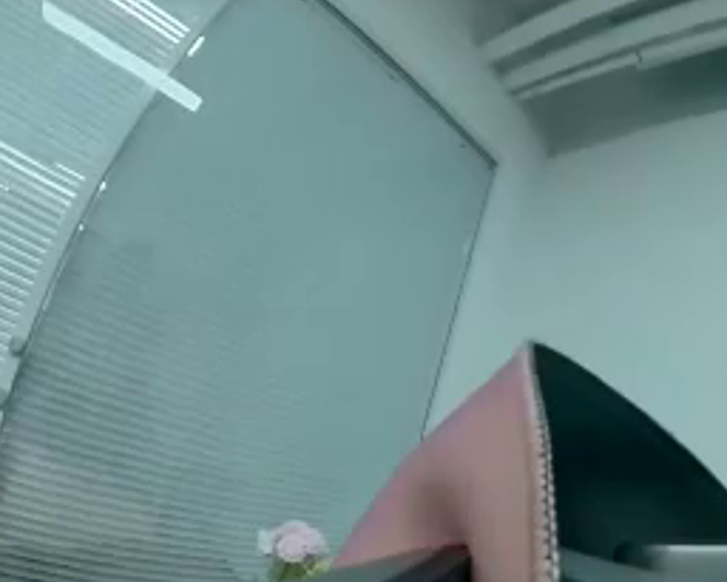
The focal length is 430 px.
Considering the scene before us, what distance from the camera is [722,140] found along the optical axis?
1.125 meters

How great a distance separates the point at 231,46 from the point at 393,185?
0.600m

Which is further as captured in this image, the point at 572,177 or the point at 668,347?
the point at 572,177

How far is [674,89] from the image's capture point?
1390 mm

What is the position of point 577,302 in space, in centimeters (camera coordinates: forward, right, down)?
(132.0, 71.6, 3.1)

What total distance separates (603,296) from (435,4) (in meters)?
1.263

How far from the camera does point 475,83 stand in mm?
1576

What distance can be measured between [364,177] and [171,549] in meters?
1.092

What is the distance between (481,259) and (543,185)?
1.752 ft

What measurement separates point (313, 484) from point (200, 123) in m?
0.948

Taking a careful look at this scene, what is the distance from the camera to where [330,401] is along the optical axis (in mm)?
1151

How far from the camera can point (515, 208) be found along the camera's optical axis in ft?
5.397

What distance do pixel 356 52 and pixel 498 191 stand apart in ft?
2.393

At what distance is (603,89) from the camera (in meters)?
1.727

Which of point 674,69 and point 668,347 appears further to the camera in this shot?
point 674,69

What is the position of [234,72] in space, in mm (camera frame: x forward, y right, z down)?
(1071, -346, -558)

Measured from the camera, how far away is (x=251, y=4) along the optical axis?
43.27 inches

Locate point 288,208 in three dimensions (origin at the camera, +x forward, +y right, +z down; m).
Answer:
(1.135, -0.198, -0.213)

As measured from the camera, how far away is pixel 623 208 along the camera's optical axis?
4.395 feet

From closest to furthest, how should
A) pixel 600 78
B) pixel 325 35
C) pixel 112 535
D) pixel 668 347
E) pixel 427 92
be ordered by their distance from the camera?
1. pixel 112 535
2. pixel 668 347
3. pixel 325 35
4. pixel 427 92
5. pixel 600 78

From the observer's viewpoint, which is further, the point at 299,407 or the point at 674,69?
the point at 674,69

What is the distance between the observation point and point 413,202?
1370 mm

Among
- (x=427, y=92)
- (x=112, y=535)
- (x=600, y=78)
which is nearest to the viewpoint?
(x=112, y=535)
